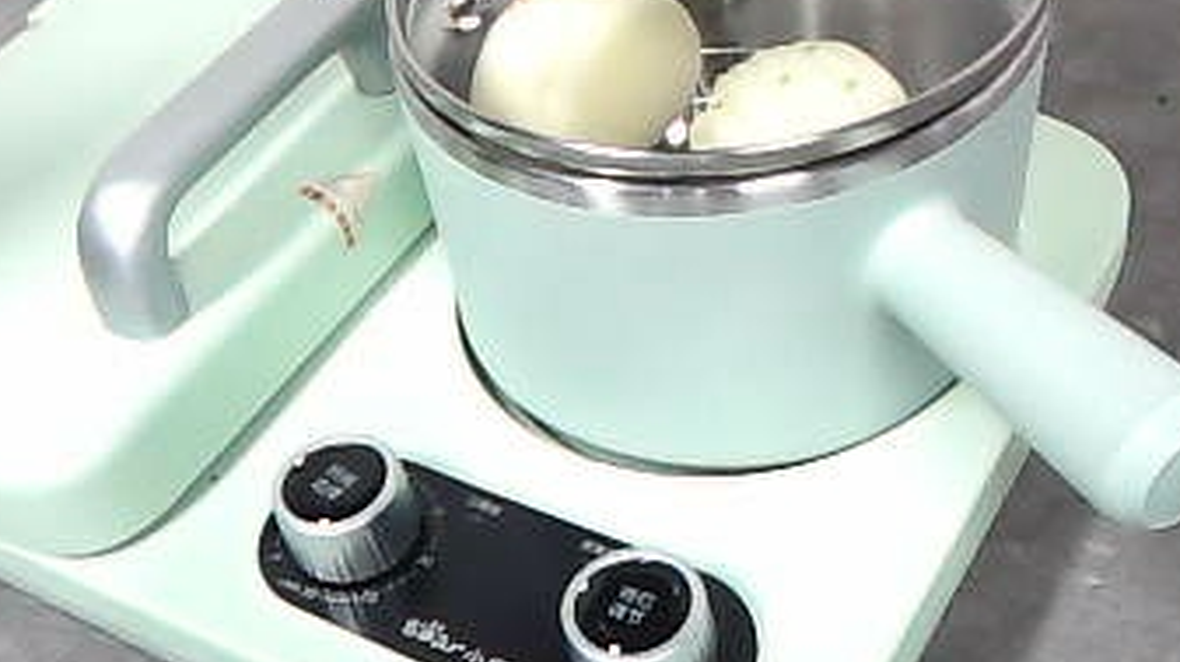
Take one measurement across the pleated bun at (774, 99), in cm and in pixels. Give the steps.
Actual size ≈ 4.9 cm
Opposite edges: (691, 127), (881, 64)
Size in pixels = √((881 - 691)² + (127 - 64)²) = 200 px
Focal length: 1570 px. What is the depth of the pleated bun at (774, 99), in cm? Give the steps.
Depth = focal length × actual size / size in pixels = 1570 × 4.9 / 200 = 38.5 cm
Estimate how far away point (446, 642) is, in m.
0.369
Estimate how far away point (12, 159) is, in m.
0.474
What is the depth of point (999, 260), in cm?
34.0
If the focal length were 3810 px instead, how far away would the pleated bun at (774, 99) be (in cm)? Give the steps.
Depth = focal length × actual size / size in pixels = 3810 × 4.9 / 200 = 93.3 cm
